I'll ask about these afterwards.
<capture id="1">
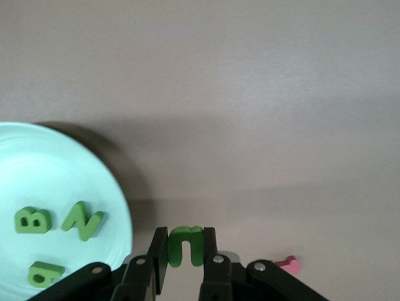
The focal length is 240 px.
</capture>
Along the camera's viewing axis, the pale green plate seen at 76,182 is 0.235 m out.
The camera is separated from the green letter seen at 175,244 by 0.145 m.
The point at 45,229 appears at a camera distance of 0.234 m.
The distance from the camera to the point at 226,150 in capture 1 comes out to 0.235 m.
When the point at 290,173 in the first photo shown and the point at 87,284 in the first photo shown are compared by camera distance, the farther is the point at 290,173 in the first photo shown.
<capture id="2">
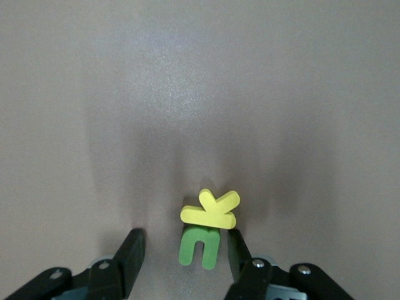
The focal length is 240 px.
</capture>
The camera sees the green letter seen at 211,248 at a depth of 0.145 m.
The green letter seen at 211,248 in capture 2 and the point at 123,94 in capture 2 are 0.107 m apart.
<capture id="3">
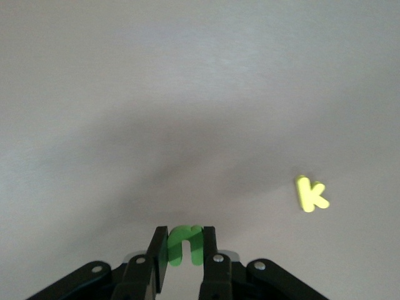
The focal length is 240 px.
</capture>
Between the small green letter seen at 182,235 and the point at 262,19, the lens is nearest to the small green letter seen at 182,235.
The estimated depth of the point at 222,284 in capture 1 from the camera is 0.092 m.
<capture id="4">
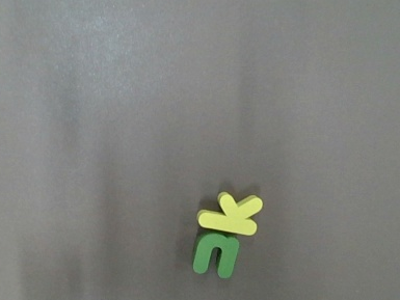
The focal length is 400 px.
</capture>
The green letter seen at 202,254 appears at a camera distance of 0.223 m.
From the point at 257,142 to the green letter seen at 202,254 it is 0.070 m.
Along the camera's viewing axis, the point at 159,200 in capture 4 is 0.224 m out.
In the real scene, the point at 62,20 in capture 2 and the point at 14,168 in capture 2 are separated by 0.096 m, point to point.
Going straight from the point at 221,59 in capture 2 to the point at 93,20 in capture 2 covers 0.080 m.
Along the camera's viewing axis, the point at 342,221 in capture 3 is 0.223 m out.
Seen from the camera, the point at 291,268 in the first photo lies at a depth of 0.246 m.
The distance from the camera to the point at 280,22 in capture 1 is 0.216 m.
